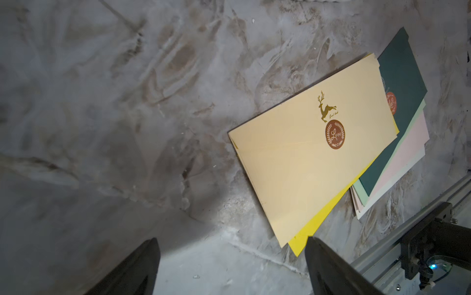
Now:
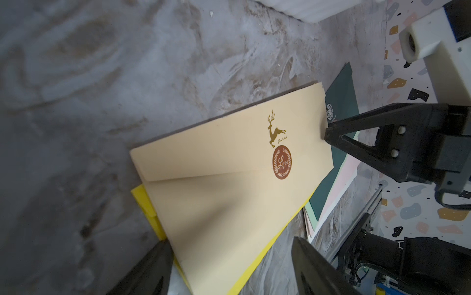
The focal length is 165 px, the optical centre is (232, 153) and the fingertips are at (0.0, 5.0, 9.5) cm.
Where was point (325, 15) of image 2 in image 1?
out of view
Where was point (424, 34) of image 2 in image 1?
out of view
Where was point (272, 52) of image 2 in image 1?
[307, 38]
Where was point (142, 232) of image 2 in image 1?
[214, 180]
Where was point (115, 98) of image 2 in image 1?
[196, 92]
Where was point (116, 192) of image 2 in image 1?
[199, 152]
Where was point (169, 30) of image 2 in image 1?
[225, 41]
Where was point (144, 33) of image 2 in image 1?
[210, 47]
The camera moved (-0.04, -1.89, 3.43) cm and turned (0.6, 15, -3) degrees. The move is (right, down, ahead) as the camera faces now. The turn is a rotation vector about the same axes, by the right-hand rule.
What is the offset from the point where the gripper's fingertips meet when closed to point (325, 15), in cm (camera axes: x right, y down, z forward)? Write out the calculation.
Same point in image 1: out of view, so can't triangulate
Estimated depth ~ 15.6 cm
Right of the camera ~ 8.8 cm
Down from the camera ~ -12.2 cm
Offset = (right, down, depth) - fingertips = (8.8, -12.2, 15.6) - (0.0, 5.0, 9.5) = (8.8, -17.2, 6.1) cm
Between the fingers? no
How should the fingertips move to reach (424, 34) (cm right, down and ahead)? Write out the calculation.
Same point in image 1: out of view, so can't triangulate
Estimated depth ~ 13.8 cm
Right of the camera ~ 16.0 cm
Down from the camera ~ -9.3 cm
Offset = (right, down, depth) - fingertips = (16.0, -9.3, 13.8) - (0.0, 5.0, 9.5) = (16.0, -14.3, 4.3) cm
Between the fingers? no
